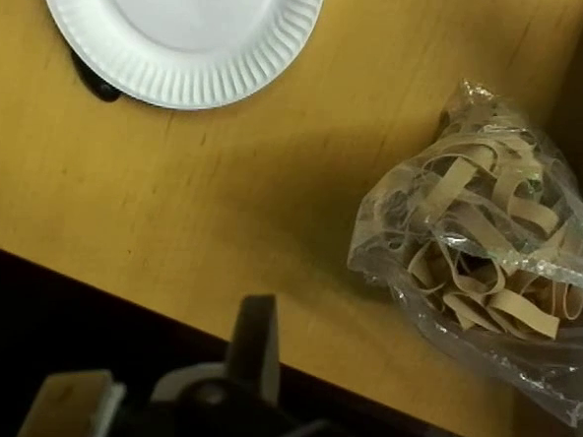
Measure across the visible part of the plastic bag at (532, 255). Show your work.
Physical size ≈ 12.2 cm
Opposite edges: (444, 351), (582, 202)
Apparent size = √((582 − 444)² + (351 − 202)²) = 203 px
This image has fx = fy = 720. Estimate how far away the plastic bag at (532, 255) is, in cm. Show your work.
Depth = focal length × physical size / apparent size = 720 × 12.2 / 203 = 43.3 cm
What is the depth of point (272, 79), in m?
0.56
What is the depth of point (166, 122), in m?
0.59
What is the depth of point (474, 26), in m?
0.55
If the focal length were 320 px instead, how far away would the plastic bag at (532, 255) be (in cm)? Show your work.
Depth = focal length × physical size / apparent size = 320 × 12.2 / 203 = 19.2 cm
